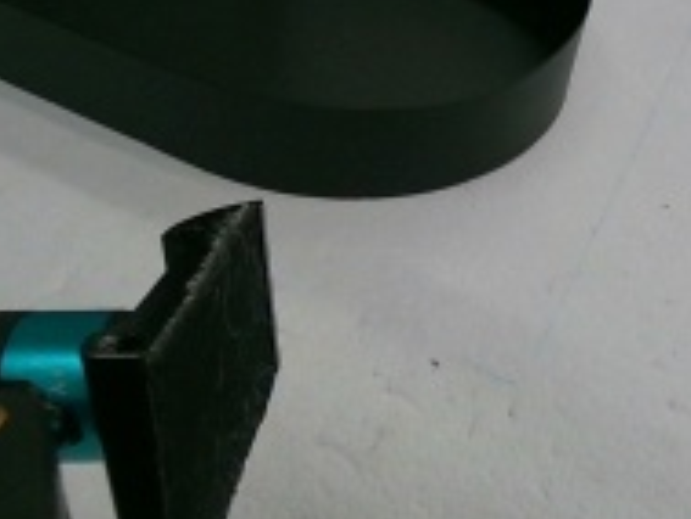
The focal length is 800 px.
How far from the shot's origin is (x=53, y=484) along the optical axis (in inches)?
2.56

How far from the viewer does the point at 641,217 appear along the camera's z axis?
0.707ft

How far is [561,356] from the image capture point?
0.18m

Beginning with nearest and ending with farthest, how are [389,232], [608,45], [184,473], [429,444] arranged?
[184,473]
[429,444]
[389,232]
[608,45]

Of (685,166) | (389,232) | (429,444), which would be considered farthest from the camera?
(685,166)

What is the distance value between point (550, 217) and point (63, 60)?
136 mm

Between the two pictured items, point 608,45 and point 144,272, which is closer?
point 144,272

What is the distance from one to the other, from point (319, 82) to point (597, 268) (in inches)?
4.19

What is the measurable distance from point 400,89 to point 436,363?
10.7cm

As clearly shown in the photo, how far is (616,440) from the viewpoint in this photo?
0.17 meters

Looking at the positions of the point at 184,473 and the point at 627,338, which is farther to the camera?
the point at 627,338

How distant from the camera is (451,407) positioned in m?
0.17

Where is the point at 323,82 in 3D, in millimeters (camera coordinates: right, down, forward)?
(-6, -55, 254)

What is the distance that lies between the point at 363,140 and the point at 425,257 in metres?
0.03

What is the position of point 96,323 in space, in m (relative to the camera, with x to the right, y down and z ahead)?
(-0.026, 0.007, 0.087)

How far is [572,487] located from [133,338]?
112 mm

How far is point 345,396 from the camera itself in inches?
6.80

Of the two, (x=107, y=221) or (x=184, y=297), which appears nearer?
(x=184, y=297)

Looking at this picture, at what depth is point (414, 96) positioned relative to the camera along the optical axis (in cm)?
25.1

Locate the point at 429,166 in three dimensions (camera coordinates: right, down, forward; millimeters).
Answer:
(23, -25, 212)

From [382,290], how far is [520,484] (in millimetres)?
59

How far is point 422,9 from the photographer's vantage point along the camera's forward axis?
0.943ft

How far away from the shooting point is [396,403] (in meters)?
0.17
